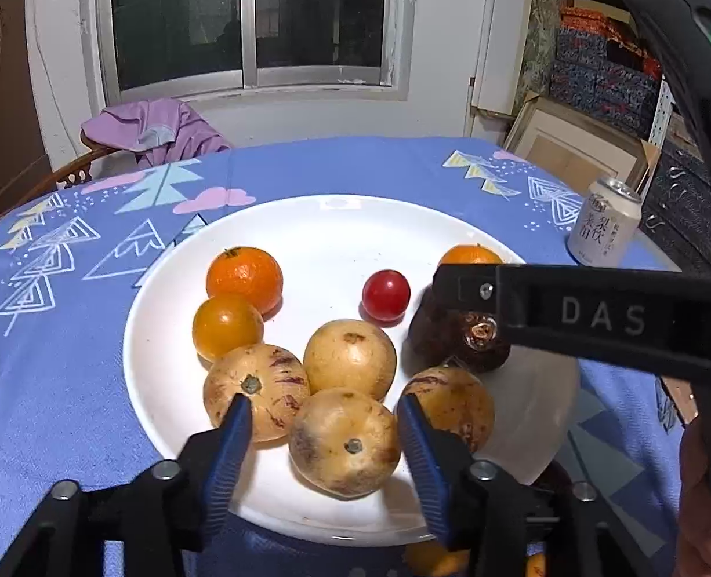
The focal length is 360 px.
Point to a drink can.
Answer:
[602, 222]

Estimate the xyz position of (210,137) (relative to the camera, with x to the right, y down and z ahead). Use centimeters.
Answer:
(-35.8, -39.4, 79.9)

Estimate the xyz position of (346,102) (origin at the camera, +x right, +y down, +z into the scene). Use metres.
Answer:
(-0.021, -0.697, 1.209)

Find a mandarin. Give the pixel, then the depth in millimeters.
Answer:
(244, 277), 190 millimeters

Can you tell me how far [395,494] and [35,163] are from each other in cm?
138.1

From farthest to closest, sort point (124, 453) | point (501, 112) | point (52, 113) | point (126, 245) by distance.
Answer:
point (501, 112)
point (52, 113)
point (126, 245)
point (124, 453)

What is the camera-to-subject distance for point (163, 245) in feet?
0.926

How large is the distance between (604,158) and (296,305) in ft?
4.077

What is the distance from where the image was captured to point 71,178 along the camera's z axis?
2.507ft

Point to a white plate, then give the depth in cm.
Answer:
(329, 234), 28.0 cm

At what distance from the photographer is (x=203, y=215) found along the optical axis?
325 mm

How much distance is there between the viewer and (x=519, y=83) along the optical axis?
1.253 metres

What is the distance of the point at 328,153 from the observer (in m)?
0.459

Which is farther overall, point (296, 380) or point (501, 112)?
point (501, 112)

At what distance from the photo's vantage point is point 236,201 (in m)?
0.348

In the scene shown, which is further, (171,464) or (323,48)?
(323,48)

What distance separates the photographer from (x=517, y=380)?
186mm

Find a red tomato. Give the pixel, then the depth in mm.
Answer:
(385,294), 203 mm

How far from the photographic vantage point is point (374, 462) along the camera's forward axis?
0.400ft

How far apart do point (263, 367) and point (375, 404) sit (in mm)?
49

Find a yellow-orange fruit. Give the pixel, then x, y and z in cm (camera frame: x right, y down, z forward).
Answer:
[227,327], at (-6.1, 1.8, 16.2)

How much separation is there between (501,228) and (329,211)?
0.186 meters
